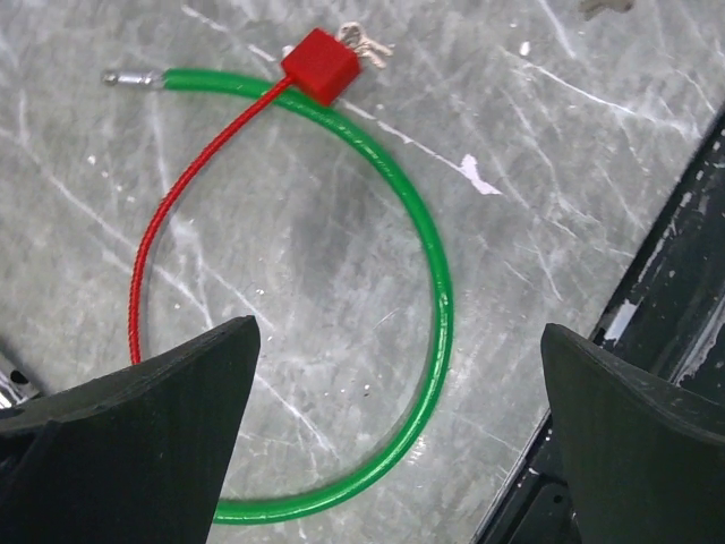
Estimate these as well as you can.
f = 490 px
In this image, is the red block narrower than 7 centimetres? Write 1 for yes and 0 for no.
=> 1
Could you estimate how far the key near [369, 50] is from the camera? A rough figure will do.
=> Maybe 29 centimetres.
